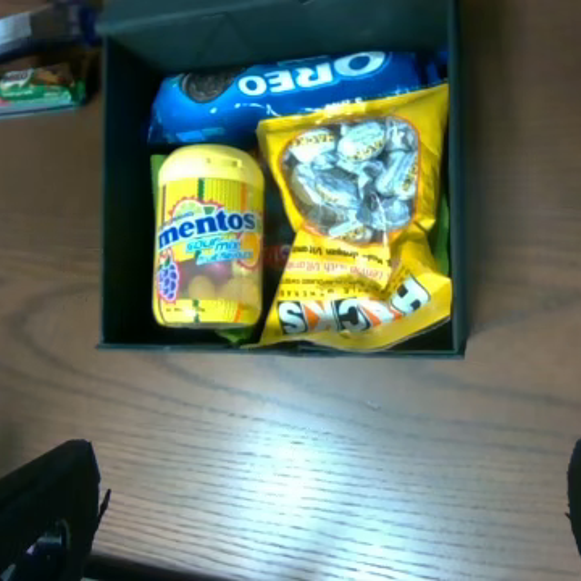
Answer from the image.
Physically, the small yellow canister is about 9.3 centimeters in length.
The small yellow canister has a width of 5.3 centimeters.
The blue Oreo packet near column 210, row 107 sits 31.6 centimeters from the camera.
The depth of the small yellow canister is 25.5 centimeters.
